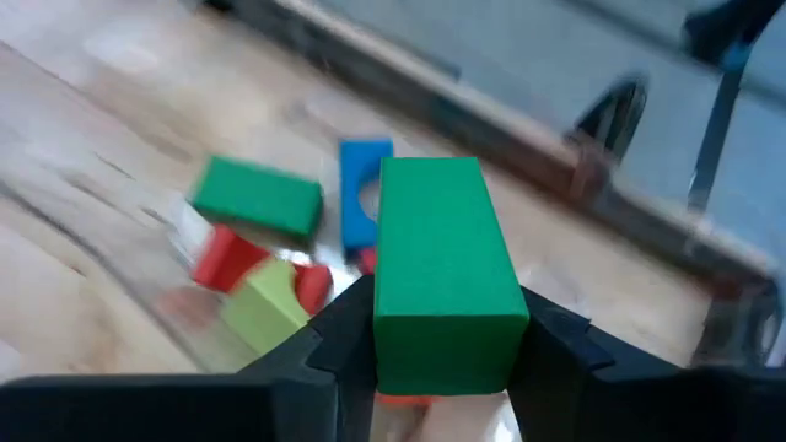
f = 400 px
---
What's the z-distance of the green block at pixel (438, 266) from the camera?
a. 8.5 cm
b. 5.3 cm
a
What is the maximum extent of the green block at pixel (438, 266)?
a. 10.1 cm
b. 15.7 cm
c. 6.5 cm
c
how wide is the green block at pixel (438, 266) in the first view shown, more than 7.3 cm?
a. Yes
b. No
b
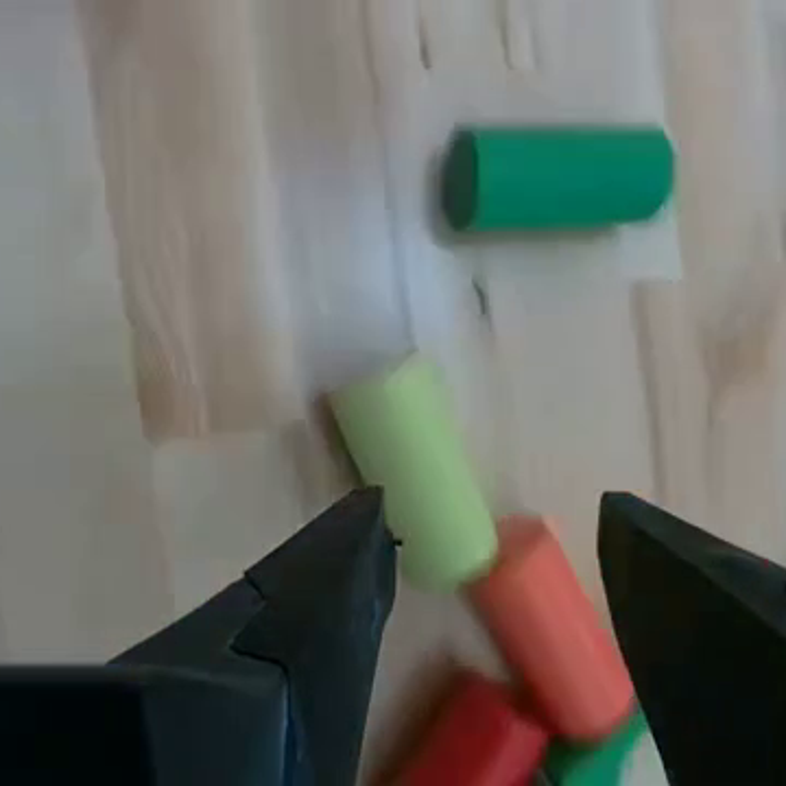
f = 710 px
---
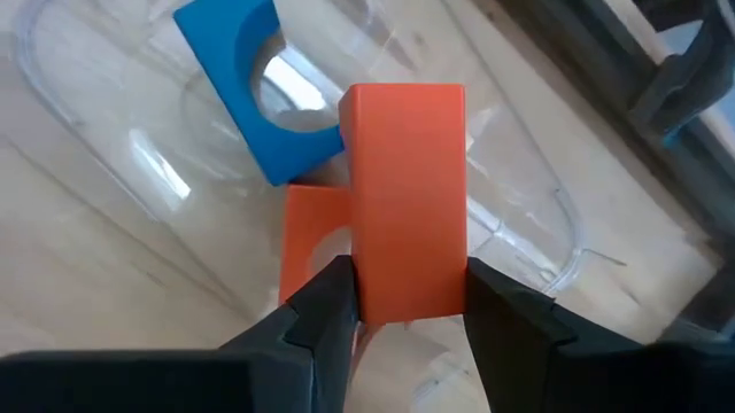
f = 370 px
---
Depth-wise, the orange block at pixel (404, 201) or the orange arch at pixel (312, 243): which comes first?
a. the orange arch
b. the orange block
b
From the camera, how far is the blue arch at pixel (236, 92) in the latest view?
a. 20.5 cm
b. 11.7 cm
b
